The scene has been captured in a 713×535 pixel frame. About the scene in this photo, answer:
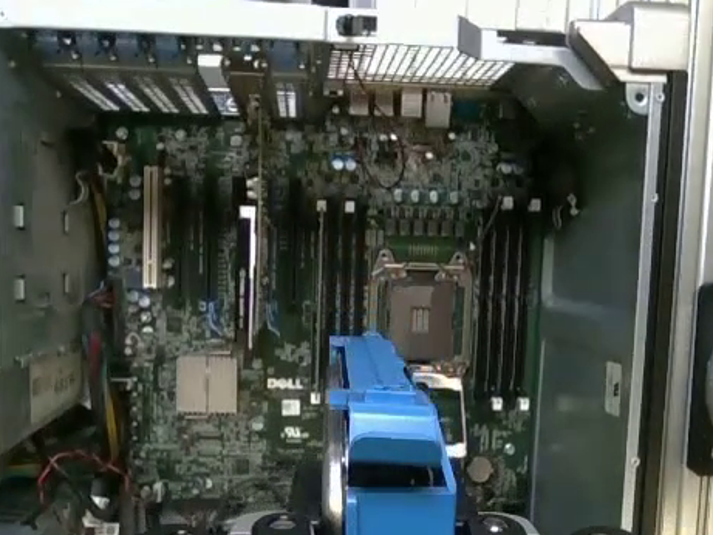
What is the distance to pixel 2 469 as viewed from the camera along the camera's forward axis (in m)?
0.361

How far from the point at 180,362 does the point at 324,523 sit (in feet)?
1.099

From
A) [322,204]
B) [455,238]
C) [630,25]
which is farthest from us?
[455,238]

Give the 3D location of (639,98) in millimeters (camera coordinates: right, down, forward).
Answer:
(143, -85, 321)

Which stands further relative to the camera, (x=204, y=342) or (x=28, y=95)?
(x=204, y=342)

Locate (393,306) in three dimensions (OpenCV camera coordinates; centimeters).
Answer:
(2.7, 3.0, 45.5)

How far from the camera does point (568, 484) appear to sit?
40.7 cm

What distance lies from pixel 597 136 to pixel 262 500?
34.3 cm

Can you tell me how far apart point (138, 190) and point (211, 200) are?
51 mm

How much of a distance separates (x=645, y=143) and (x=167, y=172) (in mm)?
300

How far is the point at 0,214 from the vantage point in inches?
11.65

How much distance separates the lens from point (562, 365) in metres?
0.431

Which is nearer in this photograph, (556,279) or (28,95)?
(28,95)

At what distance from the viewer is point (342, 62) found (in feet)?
1.174

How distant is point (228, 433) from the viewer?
1.461 feet

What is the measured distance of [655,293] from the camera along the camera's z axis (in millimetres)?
326

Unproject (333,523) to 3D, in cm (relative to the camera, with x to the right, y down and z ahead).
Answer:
(-0.5, 5.2, 12.0)

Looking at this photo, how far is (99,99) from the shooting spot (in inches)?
15.56

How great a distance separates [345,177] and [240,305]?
13.2 cm

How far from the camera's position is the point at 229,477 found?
0.446 meters

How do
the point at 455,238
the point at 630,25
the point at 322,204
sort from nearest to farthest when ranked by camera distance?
the point at 630,25 → the point at 322,204 → the point at 455,238

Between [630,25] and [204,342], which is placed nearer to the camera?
[630,25]

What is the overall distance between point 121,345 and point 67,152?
5.58 inches
